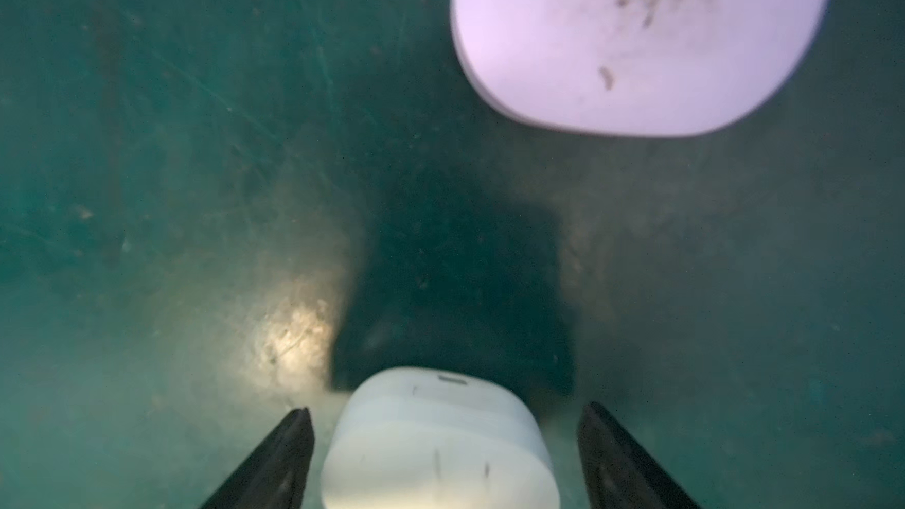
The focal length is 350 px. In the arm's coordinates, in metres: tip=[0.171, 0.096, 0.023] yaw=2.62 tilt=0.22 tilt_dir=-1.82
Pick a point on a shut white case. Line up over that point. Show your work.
Shut white case: at (440, 461)
Spot straight below the gripper: (432, 422)
Gap right in the image ≈ 0.003 m
Gap up in the image ≈ 0.003 m
Image right, in the arm's axes = (cos(yaw), sin(yaw)) = (cos(2.62), sin(2.62)) = (-0.867, 0.498)
Image up, in the arm's axes = (-sin(yaw), cos(yaw)) = (-0.498, -0.867)
Move = gap right × image right + gap up × image up = 0.003 × (-0.867, 0.498) + 0.003 × (-0.498, -0.867) = (-0.004, -0.001) m
Target = tip + move = (0.171, 0.096) + (-0.004, -0.001) = (0.167, 0.095) m
Distance to move = √((-0.004)² + (-0.001)²) = 0.004 m
Lined up before moving (within 0.02 m)? 0.004 < 0.02, so yes
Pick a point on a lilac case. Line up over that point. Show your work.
Lilac case: at (638, 34)
Spot straight below the gripper: (432, 422)
Gap right in the image ≈ 0.036 m
Gap up in the image ≈ 0.086 m
Image right, in the arm's axes = (cos(yaw), sin(yaw)) = (cos(2.62), sin(2.62)) = (-0.867, 0.498)
Image up, in the arm's axes = (-sin(yaw), cos(yaw)) = (-0.498, -0.867)
Move = gap right × image right + gap up × image up = 0.036 × (-0.867, 0.498) + 0.086 × (-0.498, -0.867) = (-0.074, -0.057) m
Target = tip + move = (0.171, 0.096) + (-0.074, -0.057) = (0.097, 0.039) m
Distance to move = √((-0.074)² + (-0.057)²) = 0.093 m
Lined up before moving (within 0.02 m)? 0.093 ≥ 0.02, so no
